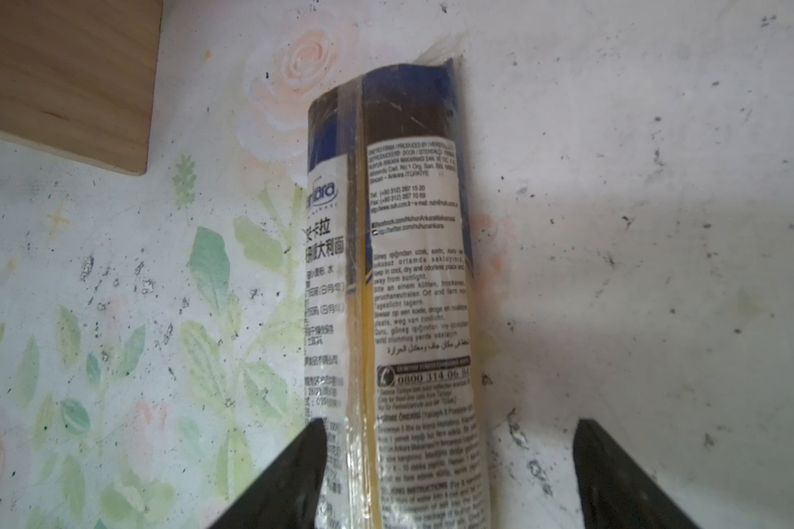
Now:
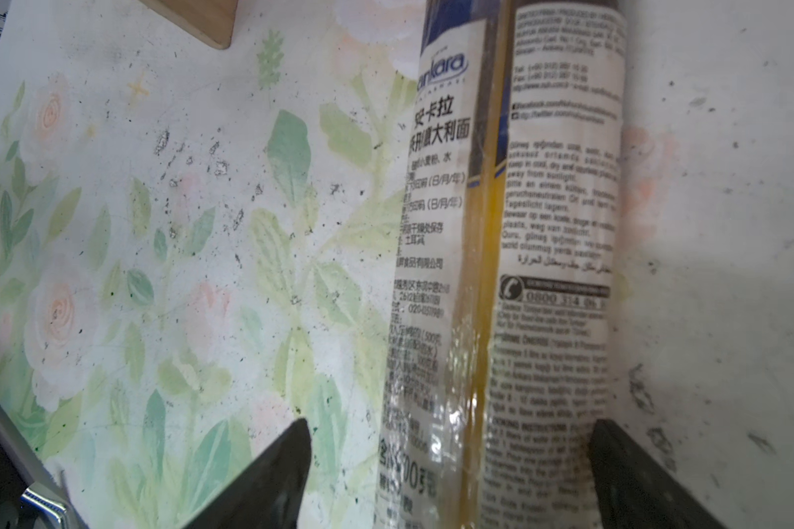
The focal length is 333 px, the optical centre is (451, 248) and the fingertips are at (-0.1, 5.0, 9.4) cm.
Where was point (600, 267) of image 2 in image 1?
[457, 342]
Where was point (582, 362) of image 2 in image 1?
[453, 426]
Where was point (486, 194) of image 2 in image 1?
[360, 299]
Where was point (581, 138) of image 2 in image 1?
[426, 243]
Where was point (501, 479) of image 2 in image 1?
out of view
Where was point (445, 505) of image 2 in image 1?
out of view
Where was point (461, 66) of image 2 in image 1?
[333, 193]
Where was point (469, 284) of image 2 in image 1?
[355, 377]
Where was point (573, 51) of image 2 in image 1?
[411, 175]
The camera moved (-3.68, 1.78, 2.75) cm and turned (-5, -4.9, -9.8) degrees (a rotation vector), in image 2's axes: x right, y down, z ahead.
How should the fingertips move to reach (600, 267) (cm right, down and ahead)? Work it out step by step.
Same point in image 1: (457, 342)
Lens distortion: small
Without the rotation = (457, 342) rotated by (5, 4.9, 9.8) degrees = (472, 314)
Shift in x = 472 - 600 = -128 px
Pixels from centre = 472 - 451 = 21 px
Depth = (focal length * move right - pixels from centre * move ahead) / shift = (333 * (-3.68) - 21 * 2.75) / (-128) = (-1225.44 - 57.75) / (-128) = -1283.19 / (-128) = 10.0 cm
Right of the camera = (x - centre x) * depth / focal length = (600 - 451) * 10.0 / 333 = 4.5 cm
Down from the camera = (y - centre y) * depth / focal length = (267 - 248) * 10.0 / 333 = 0.6 cm
From the fingertips = (right, down, depth) - fingertips = (4.5, 0.6, 10.0) - (-0.1, 5.0, 9.4) = (4.6, -4.4, 0.6) cm
Between the fingers? no
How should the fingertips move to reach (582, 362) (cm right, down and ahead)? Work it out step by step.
Same point in image 1: (453, 426)
Lens distortion: small
Without the rotation = (453, 426) rotated by (5, 4.9, 9.8) degrees = (454, 391)
Shift in x = 454 - 582 = -128 px
Pixels from centre = 454 - 451 = 3 px
Depth = (focal length * move right - pixels from centre * move ahead) / shift = (333 * (-3.68) - 3 * 2.75) / (-128) = (-1225.44 - 8.25) / (-128) = -1233.69 / (-128) = 9.6 cm
Right of the camera ~ 3.8 cm
Down from the camera ~ 3.1 cm
From the fingertips = (right, down, depth) - fingertips = (3.8, 3.1, 9.6) - (-0.1, 5.0, 9.4) = (3.9, -1.9, 0.2) cm
Between the fingers? maybe
